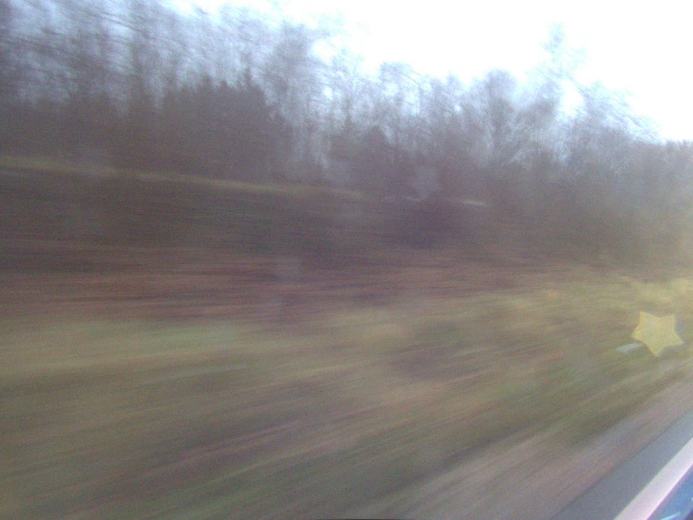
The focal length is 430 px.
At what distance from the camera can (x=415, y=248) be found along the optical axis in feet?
27.5

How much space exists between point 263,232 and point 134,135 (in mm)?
2179

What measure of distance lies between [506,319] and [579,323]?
2.75 metres

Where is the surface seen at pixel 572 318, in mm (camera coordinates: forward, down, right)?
(8572, 1143, 4611)

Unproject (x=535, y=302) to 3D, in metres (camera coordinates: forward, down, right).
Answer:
(7.83, 0.76, 3.50)

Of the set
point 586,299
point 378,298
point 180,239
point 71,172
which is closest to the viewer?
point 71,172

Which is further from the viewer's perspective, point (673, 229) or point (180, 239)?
point (673, 229)

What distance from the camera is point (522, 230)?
40.1 ft

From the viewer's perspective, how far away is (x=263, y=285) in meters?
5.91

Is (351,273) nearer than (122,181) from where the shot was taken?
No

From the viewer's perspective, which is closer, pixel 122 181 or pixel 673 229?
pixel 122 181

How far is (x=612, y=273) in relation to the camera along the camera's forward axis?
13733mm

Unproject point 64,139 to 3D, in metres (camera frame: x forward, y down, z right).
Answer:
(4.61, -1.21, -2.94)

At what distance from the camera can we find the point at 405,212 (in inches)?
375

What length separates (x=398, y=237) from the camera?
887 cm

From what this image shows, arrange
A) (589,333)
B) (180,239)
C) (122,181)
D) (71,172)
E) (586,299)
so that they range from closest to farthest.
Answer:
(71,172), (122,181), (180,239), (589,333), (586,299)

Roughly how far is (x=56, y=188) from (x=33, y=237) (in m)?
0.56

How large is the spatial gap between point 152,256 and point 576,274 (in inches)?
428

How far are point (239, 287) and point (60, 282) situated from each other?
6.28 feet

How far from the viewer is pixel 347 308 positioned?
5927 mm

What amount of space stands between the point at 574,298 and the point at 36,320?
10027mm

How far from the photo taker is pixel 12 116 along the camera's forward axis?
14.1 ft

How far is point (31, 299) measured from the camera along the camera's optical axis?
13.9 ft
